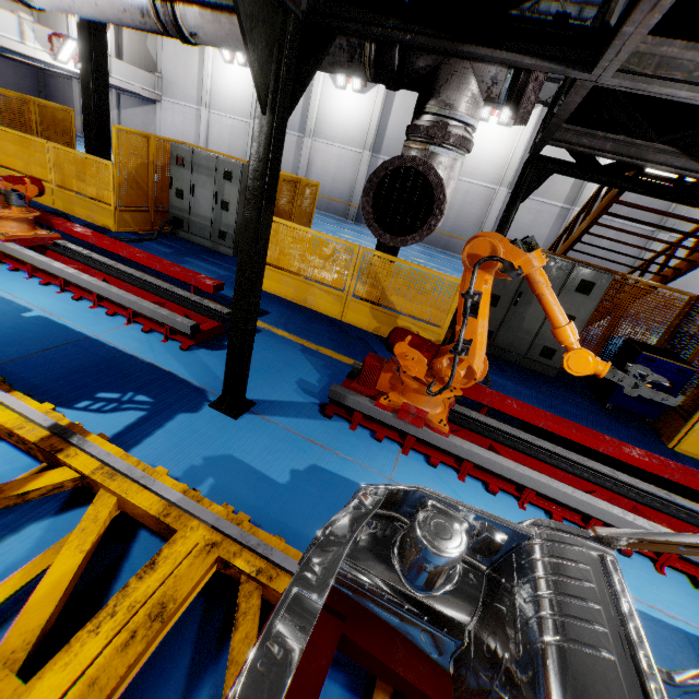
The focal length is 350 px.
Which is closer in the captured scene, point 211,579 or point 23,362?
point 211,579

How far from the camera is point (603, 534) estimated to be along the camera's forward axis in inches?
63.3

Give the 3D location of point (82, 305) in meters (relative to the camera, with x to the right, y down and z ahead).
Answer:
(-3.80, -0.63, 4.97)

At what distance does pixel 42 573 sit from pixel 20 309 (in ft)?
12.7

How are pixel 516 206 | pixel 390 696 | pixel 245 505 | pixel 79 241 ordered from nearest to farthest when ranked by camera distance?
pixel 390 696 < pixel 245 505 < pixel 516 206 < pixel 79 241

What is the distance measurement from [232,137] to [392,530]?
90.8ft

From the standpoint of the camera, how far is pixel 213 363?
453cm

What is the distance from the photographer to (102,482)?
248 centimetres

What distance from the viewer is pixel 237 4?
205 cm

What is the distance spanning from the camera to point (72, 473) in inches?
99.7

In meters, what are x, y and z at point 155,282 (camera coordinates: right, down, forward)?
(-2.98, -1.03, 5.37)

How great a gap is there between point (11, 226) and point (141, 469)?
17.6 ft

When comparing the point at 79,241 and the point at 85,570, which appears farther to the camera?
the point at 79,241

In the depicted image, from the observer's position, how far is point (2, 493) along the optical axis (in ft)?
7.51

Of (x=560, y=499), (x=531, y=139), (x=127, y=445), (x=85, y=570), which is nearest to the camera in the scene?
(x=85, y=570)

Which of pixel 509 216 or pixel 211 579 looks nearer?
pixel 211 579

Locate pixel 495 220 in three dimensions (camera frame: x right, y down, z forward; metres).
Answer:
(8.18, -7.26, 19.61)

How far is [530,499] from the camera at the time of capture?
3623 mm

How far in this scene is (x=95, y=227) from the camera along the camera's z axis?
8.23 m

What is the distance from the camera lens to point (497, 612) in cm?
163

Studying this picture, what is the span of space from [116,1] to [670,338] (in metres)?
9.48

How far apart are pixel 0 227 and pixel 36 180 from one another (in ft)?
3.13

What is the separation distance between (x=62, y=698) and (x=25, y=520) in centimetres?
126
